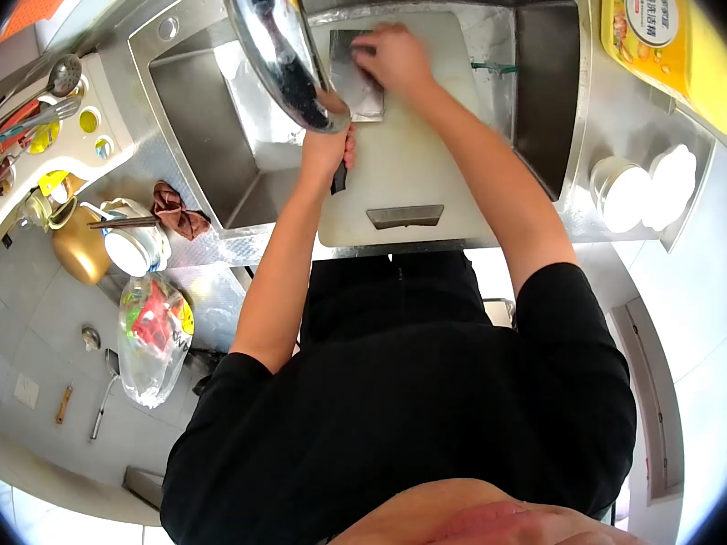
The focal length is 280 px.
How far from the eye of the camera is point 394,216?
1.469 feet

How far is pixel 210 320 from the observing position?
77.9cm

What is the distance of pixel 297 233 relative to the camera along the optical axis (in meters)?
0.359

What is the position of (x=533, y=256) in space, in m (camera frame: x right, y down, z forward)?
(0.191, -0.017, 0.273)

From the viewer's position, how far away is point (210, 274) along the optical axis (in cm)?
60.5

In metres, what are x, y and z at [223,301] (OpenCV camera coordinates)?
(-0.378, 0.080, 0.688)

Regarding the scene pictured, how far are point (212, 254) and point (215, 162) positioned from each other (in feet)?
0.667

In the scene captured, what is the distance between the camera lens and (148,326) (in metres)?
0.548

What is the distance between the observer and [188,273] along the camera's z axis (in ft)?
2.043

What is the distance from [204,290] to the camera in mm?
664

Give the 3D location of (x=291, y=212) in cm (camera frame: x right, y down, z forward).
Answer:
(-9.4, -7.9, 35.3)

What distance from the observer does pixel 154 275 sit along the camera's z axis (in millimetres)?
591

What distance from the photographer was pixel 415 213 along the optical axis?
1.449 feet

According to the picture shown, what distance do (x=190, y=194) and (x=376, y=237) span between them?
353mm
